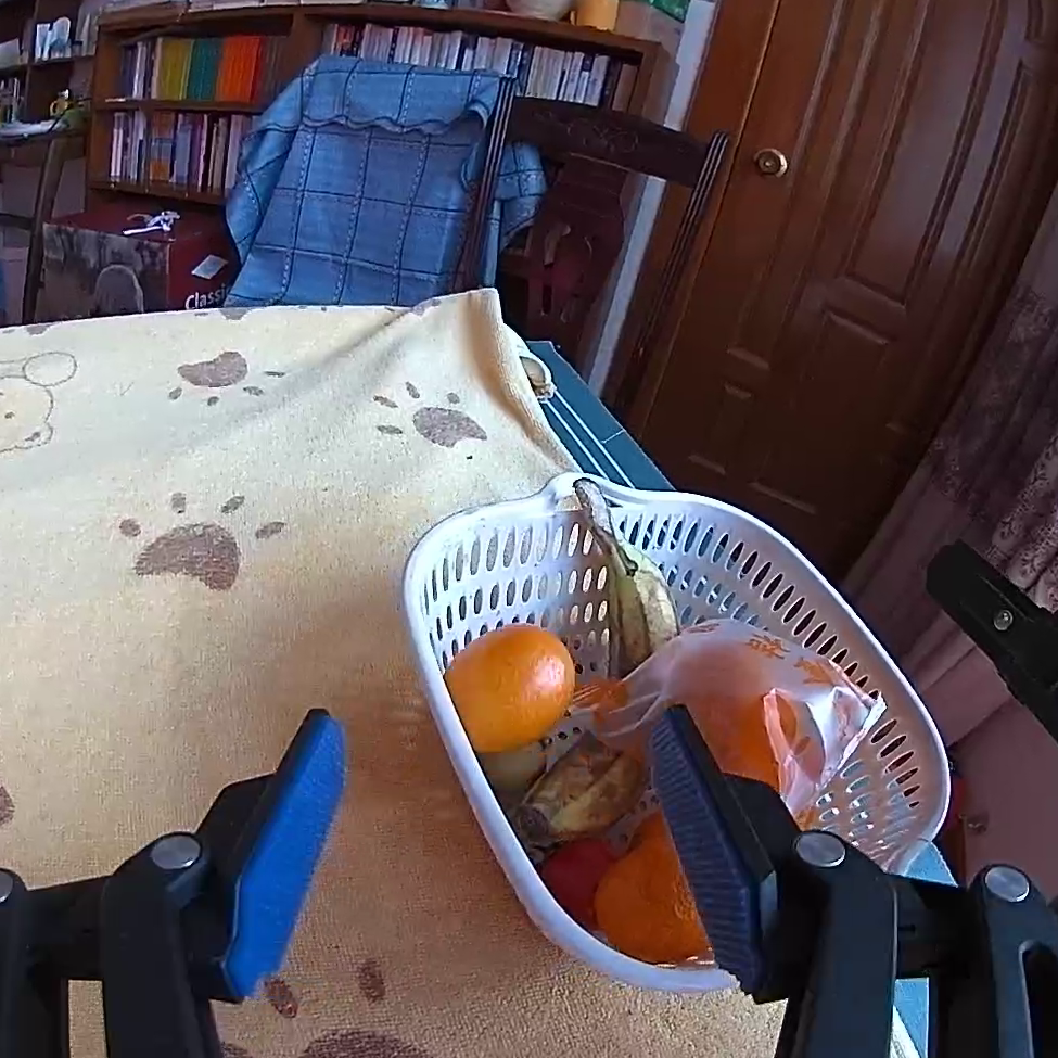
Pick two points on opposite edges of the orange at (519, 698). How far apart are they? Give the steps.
Actual size ≈ 3.6 cm
Edge pixels: (492, 632), (536, 739)
Size in pixels = √((536 − 492)² + (739 − 632)²) = 116 px
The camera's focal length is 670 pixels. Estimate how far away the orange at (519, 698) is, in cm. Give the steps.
Distance = focal length × actual size / size in pixels = 670 × 3.6 / 116 = 20.8 cm
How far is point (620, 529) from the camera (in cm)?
25.5
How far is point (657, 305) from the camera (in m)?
1.108
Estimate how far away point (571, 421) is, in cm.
45.5
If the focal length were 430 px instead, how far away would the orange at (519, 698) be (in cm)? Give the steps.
Distance = focal length × actual size / size in pixels = 430 × 3.6 / 116 = 13.3 cm
